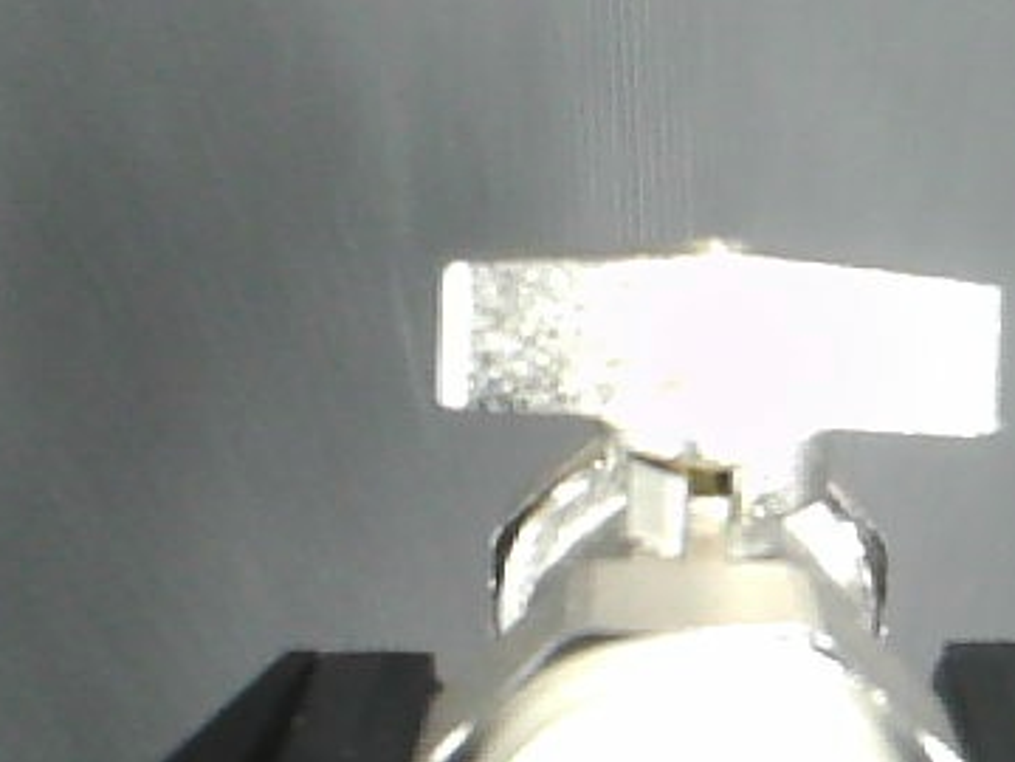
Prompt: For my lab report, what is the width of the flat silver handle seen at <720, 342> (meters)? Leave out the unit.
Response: 0.018

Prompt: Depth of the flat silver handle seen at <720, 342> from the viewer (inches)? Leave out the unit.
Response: 4.5

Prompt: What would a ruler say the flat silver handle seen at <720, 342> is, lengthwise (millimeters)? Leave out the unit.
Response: 49

